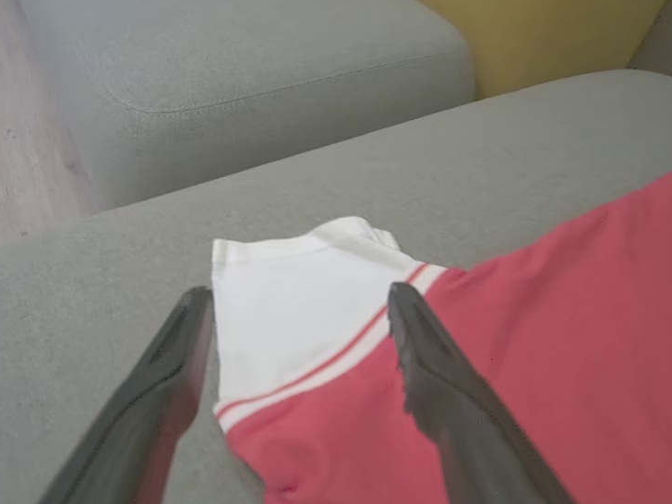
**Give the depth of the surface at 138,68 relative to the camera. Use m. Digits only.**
0.503

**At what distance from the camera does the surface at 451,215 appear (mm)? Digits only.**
337

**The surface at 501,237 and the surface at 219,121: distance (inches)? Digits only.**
13.2

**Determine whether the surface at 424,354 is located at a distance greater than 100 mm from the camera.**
No.

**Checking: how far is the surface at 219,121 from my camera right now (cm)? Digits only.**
50.3

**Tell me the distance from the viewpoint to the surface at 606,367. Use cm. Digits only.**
26.0

